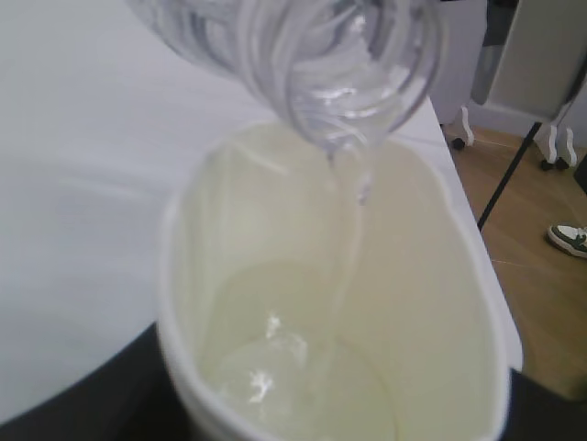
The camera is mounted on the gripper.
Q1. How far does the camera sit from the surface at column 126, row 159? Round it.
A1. approximately 29 centimeters

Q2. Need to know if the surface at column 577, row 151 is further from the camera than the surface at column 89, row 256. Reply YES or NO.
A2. YES

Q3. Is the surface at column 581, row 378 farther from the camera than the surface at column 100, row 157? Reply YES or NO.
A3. YES

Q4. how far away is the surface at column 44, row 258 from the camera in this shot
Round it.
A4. approximately 22 centimeters

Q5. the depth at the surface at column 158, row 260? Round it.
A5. approximately 23 centimeters

